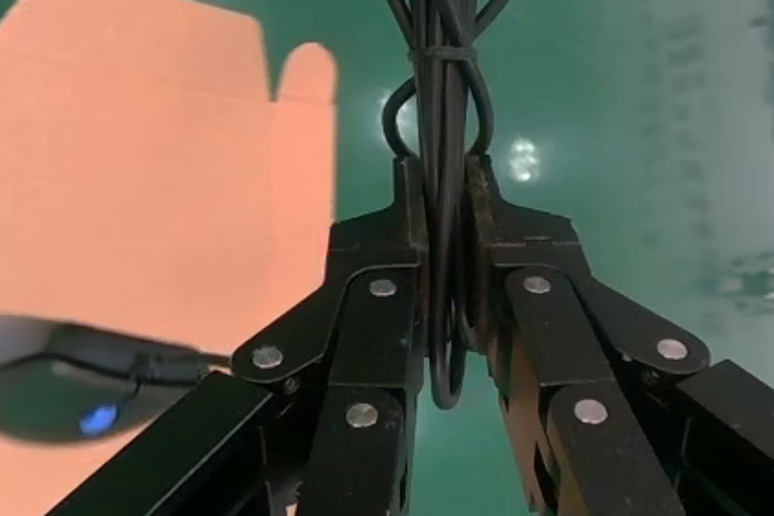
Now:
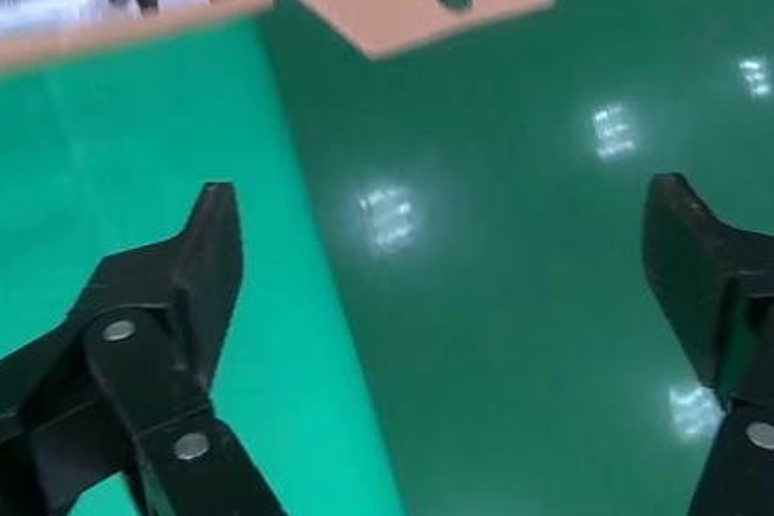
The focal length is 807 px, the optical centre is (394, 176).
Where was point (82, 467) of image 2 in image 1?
on the gripper
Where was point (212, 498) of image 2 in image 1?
on the gripper
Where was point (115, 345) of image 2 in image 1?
on the gripper
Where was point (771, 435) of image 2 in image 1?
on the gripper
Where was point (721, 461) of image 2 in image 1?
on the gripper
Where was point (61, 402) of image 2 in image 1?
on the gripper
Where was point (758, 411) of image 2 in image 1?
on the gripper
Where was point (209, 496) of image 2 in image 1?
on the gripper
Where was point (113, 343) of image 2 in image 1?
on the gripper
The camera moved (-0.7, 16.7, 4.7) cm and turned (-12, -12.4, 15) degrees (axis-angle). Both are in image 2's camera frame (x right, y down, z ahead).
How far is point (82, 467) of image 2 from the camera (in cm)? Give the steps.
Same point in image 1: it moves with the camera, so can't triangulate
Estimated depth ≈ 10.4 cm
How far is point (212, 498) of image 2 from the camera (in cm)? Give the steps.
Same point in image 1: it moves with the camera, so can't triangulate
Estimated depth ≈ 7.9 cm
